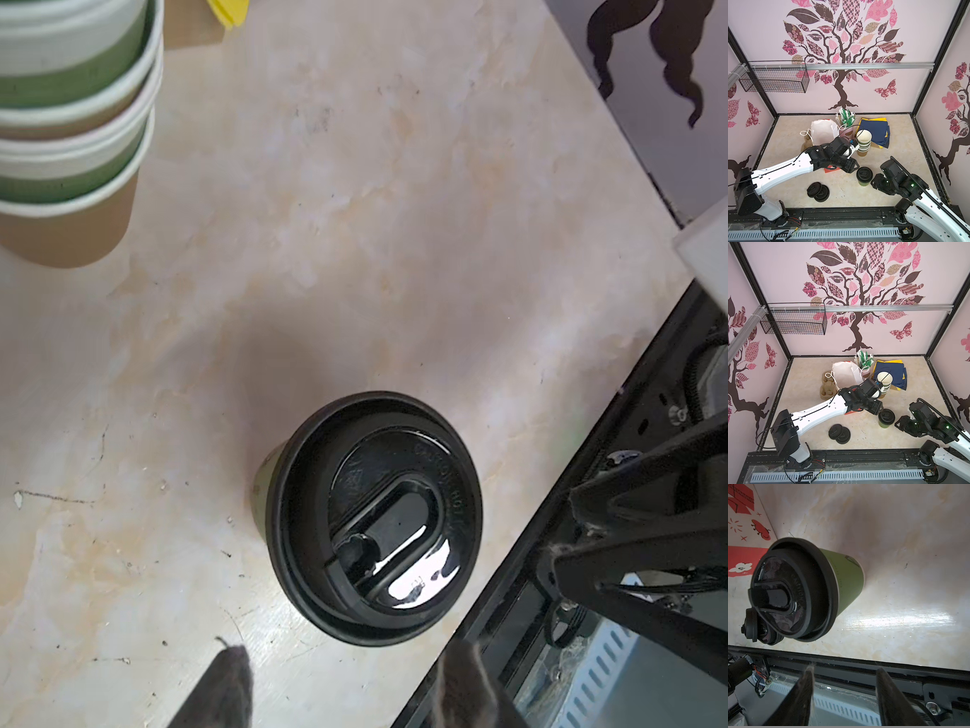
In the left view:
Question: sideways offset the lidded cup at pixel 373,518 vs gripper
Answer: Right: 0.012 meters

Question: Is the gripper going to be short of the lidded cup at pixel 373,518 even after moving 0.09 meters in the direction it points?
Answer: No

